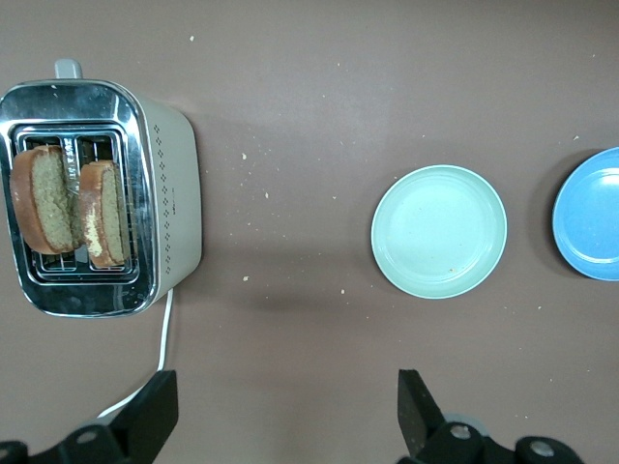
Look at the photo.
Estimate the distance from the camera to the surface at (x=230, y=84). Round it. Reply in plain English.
Around 53 cm.
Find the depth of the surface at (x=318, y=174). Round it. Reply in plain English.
About 55 cm.
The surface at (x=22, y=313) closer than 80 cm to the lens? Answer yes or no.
Yes.
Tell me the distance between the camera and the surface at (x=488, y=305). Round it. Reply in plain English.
Estimated at 59 cm.
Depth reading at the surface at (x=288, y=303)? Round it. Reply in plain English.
I'd say 59 cm.
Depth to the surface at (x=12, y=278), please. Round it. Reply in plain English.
I'd estimate 58 cm.
